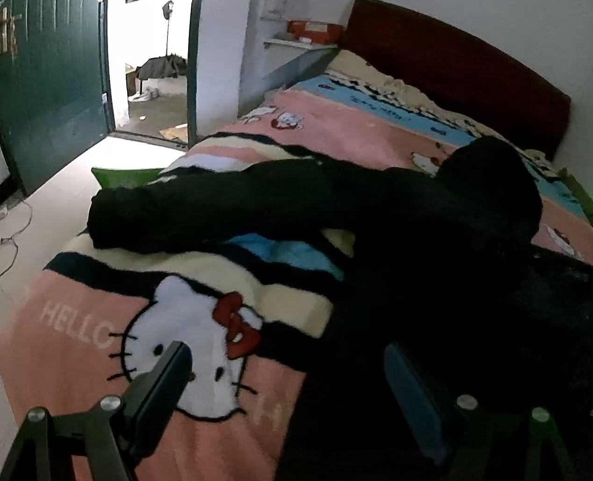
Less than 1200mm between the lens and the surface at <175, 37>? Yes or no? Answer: no
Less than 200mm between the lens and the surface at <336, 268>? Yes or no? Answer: no
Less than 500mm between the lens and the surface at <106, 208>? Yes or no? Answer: yes
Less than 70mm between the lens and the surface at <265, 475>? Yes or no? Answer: no
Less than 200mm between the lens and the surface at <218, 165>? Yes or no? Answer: no
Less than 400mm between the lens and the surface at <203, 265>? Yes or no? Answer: yes
